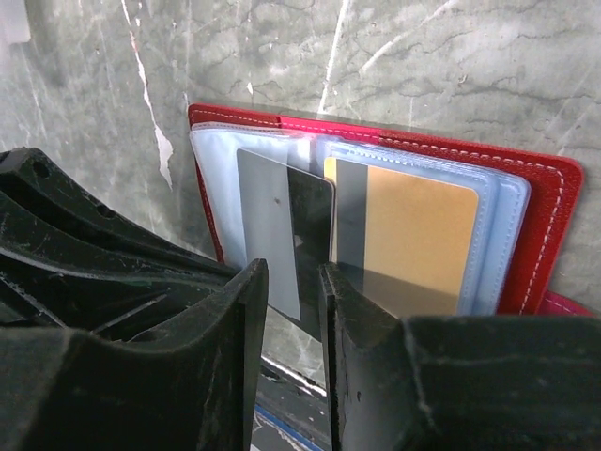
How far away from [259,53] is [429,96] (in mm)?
71

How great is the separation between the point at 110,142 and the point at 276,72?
0.561 feet

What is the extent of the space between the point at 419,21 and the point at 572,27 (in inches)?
1.47

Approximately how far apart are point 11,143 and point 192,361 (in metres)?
0.495

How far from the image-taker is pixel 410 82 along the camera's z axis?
0.112 metres

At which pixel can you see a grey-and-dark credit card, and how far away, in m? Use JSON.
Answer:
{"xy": [268, 225], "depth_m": 0.167}

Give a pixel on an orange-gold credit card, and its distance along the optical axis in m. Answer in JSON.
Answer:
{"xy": [413, 235], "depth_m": 0.120}

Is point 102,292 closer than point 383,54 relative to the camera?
No

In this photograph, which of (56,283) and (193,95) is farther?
(193,95)

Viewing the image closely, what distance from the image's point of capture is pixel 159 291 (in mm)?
178

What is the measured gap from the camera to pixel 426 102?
0.112m

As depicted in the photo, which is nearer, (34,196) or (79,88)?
(34,196)

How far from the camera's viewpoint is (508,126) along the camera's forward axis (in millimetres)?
101

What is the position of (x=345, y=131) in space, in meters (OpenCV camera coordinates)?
(0.013, -0.033, 0.131)

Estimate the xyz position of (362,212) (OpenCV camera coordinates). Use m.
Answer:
(0.019, -0.004, 0.130)

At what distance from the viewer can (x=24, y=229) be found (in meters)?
0.145

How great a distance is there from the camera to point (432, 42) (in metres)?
0.104

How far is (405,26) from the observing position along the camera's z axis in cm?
10.7

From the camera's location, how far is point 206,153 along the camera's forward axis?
0.170 m
